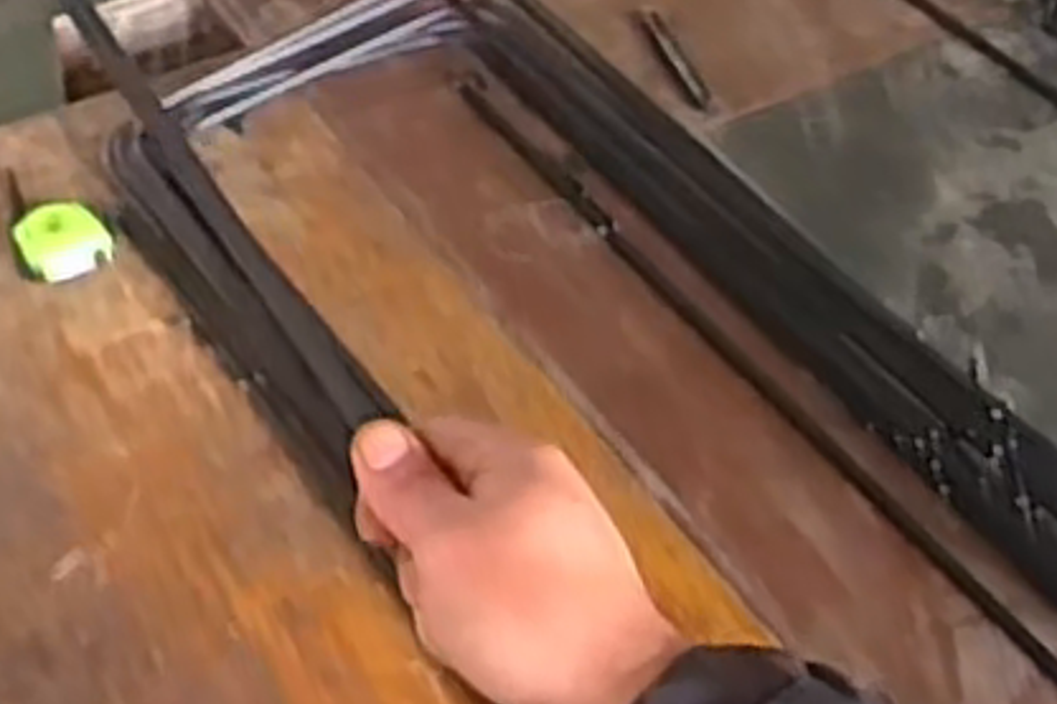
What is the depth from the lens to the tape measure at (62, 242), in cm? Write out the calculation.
Opposite edges: (11, 240), (115, 241)
True size across the line of sight ≈ 7.9 cm
Size in the image = √((115 - 11)² + (241 - 240)²) = 104 px
Focal length ≈ 1590 px
Distance = focal length × true size / size in the image = 1590 × 7.9 / 104 = 120.8 cm
